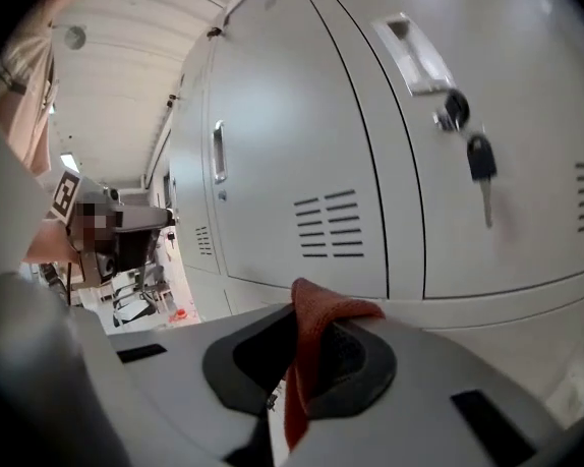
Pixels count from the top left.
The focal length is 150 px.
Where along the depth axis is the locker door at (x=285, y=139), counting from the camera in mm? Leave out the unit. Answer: 153
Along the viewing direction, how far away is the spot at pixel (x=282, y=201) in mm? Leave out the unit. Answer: 172
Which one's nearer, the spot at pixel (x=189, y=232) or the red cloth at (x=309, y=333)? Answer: red cloth at (x=309, y=333)
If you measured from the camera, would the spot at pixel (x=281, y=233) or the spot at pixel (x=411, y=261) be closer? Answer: spot at pixel (x=411, y=261)
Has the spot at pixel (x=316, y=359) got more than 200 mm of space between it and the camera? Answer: no
